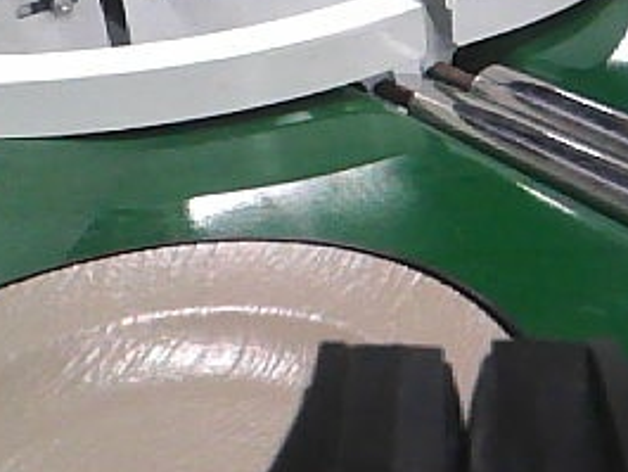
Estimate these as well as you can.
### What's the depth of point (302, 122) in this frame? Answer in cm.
61

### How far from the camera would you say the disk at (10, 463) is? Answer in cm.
35

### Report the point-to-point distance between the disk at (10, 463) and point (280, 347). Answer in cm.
8

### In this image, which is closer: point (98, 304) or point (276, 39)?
point (98, 304)

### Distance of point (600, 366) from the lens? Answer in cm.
11

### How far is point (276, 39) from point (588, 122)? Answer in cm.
17

